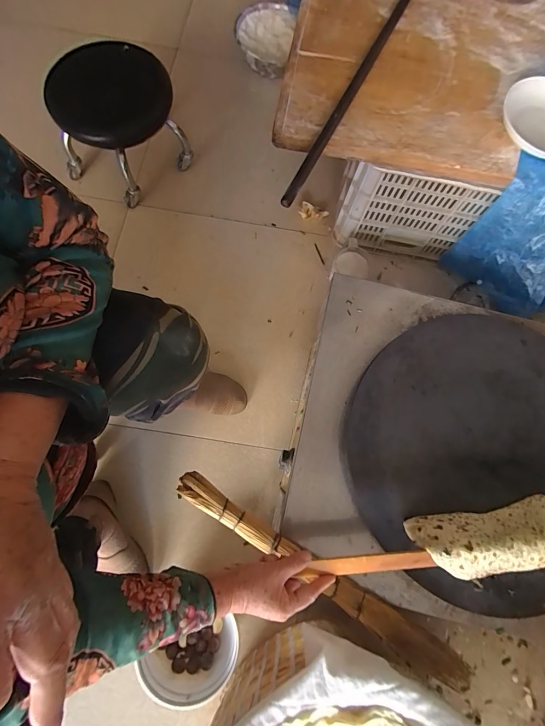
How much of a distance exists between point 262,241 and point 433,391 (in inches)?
23.63

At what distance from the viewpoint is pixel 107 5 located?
1.254 metres

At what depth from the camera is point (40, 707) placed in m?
0.183

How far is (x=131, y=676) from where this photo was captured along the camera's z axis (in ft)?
2.118

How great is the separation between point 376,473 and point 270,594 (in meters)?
0.254

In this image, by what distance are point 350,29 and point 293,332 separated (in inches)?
26.34

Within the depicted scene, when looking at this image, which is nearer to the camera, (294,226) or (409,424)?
(409,424)

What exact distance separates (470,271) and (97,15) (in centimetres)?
170.7

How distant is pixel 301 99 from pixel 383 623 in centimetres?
97.0

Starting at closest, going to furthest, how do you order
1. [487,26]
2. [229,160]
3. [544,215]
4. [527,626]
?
[527,626] → [544,215] → [487,26] → [229,160]

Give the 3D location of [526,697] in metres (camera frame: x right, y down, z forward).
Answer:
(0.533, 0.705, 0.676)

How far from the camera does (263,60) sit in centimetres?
102.4

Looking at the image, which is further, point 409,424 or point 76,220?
point 409,424

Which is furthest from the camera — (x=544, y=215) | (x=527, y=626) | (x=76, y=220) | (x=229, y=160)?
(x=229, y=160)

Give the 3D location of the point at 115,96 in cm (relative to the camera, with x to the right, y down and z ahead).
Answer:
(-39.5, -67.2, 81.0)

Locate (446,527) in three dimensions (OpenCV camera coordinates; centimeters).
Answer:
(27.8, 26.2, 51.2)

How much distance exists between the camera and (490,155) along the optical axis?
61.5 centimetres

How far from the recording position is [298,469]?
59.2cm

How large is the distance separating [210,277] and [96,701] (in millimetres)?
949

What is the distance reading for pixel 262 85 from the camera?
1.088 meters

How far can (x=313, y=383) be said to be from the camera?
2.114 feet

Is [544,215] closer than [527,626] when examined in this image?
No

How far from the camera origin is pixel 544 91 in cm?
61.9
